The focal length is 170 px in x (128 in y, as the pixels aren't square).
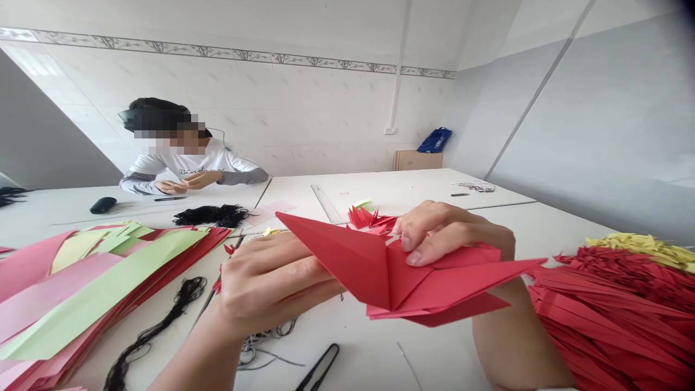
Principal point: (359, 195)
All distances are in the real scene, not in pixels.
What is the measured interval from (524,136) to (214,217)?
75.48 inches

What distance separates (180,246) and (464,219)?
607 millimetres

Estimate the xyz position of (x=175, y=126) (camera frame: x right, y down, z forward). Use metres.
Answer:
(-0.749, -0.374, 0.699)

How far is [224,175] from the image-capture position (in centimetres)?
76.1

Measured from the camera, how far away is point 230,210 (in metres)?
0.606

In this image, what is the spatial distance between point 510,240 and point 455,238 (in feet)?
0.173

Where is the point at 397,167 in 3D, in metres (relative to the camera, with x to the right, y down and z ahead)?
(0.514, -0.493, 2.257)

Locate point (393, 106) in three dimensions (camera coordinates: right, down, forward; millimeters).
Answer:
(359, -1237, 1794)

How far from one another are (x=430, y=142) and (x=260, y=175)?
198.9 centimetres

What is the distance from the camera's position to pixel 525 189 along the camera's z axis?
1361 mm

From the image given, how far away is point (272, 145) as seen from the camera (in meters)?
1.862

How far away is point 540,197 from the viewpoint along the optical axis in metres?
1.291

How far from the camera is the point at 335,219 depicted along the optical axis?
60.9cm

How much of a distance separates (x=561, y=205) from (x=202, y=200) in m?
2.101

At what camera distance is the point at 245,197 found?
0.776m

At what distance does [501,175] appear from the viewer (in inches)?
58.29

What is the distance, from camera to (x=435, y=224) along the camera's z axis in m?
0.123
